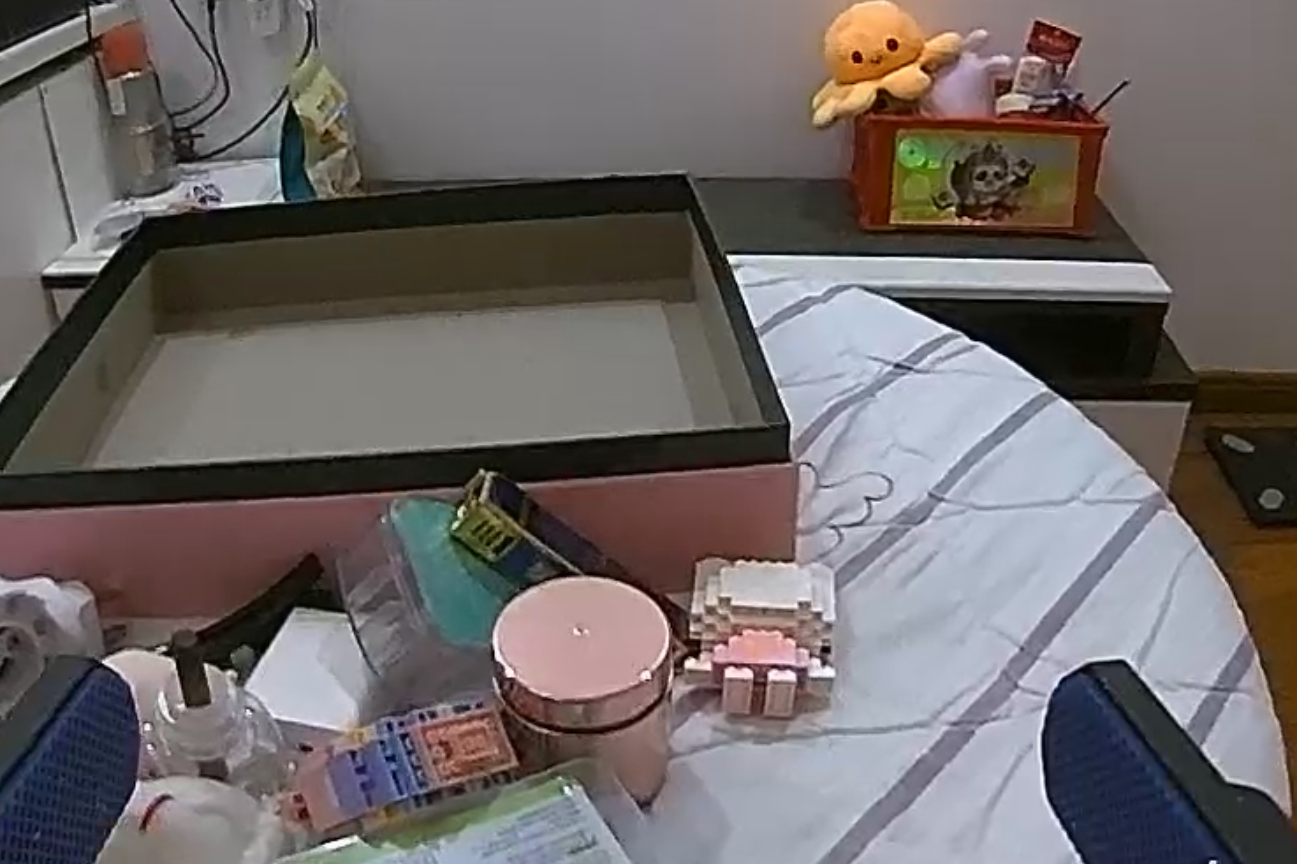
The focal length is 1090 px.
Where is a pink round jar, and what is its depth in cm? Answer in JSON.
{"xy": [579, 646], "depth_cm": 26.2}
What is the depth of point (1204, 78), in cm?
142.3
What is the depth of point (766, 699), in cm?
29.2
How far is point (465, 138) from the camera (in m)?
1.608
